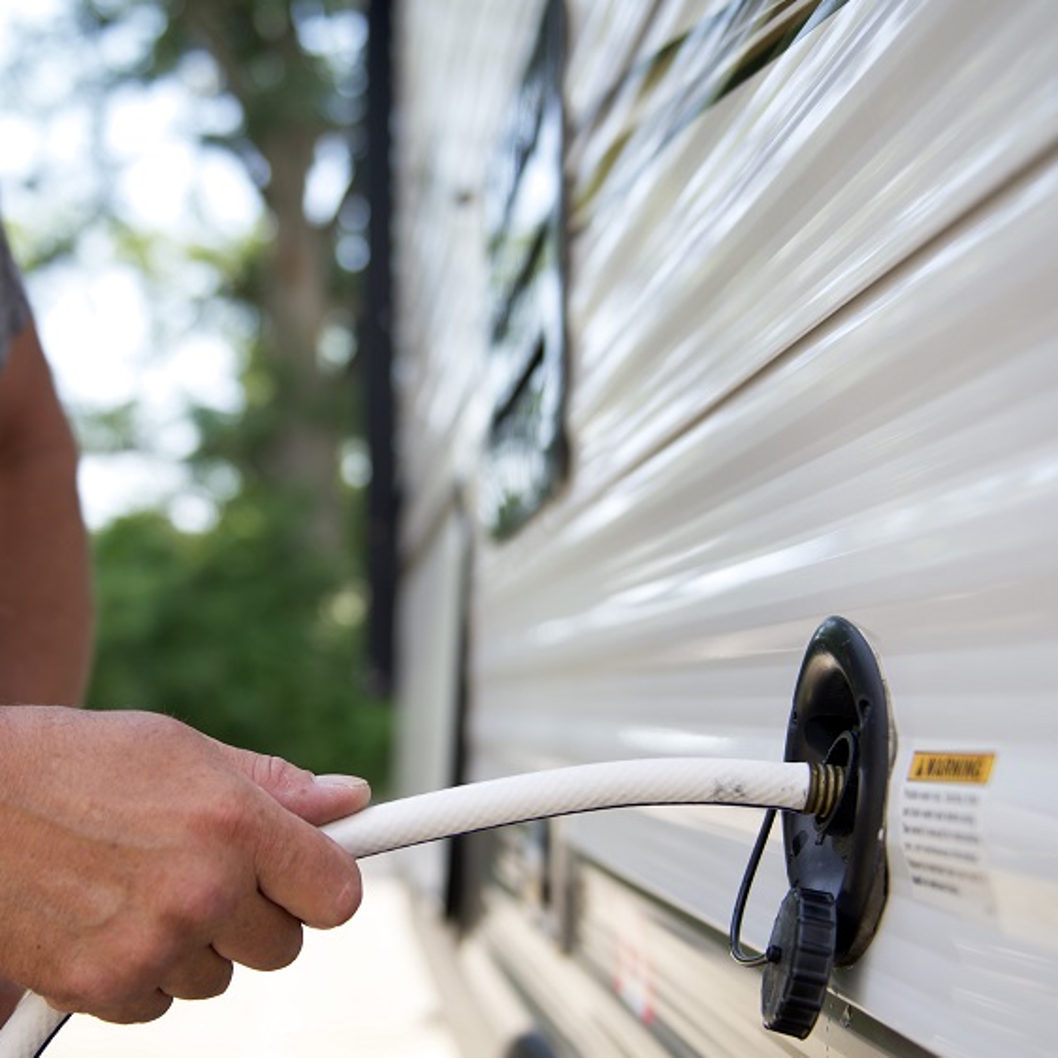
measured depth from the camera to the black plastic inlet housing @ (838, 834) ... 63.5 cm
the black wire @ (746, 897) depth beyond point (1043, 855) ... 14.9 cm
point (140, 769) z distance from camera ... 63.4 cm
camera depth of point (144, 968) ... 63.4 cm
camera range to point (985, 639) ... 57.0 cm
